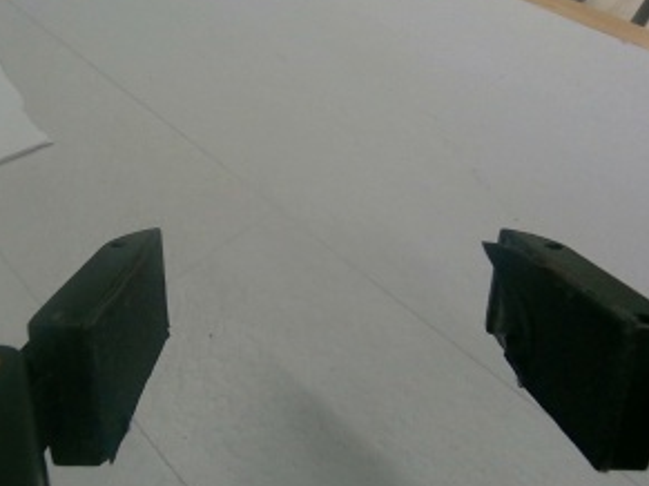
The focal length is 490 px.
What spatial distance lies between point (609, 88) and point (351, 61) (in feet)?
0.53

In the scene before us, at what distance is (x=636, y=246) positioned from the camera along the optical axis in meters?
0.22

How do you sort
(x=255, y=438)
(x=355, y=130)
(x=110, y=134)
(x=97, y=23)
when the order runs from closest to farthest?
(x=255, y=438)
(x=110, y=134)
(x=355, y=130)
(x=97, y=23)

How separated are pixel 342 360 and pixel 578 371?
0.09 m

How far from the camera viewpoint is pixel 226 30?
0.945ft

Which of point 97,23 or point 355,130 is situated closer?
point 355,130

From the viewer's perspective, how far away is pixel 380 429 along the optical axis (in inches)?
5.88

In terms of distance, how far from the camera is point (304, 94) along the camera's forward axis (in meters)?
0.26

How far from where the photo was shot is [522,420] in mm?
160

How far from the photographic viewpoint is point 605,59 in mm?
331

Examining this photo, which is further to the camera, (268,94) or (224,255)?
(268,94)

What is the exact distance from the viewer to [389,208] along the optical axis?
21.1 centimetres

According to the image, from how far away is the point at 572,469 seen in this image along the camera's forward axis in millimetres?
153

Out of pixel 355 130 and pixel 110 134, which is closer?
pixel 110 134

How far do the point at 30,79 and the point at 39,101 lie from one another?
2.1cm

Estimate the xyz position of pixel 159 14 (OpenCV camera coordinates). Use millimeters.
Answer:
(-102, -142, 289)

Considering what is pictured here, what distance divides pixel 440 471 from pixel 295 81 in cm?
20.0

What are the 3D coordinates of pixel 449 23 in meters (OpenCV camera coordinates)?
(0.084, -0.150, 0.334)

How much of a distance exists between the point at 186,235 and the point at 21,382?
127 millimetres

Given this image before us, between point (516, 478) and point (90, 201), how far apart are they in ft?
0.58

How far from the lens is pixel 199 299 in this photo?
0.546 feet

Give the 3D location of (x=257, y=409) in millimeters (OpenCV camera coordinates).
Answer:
(-21, 50, 146)

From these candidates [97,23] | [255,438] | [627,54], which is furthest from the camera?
[627,54]
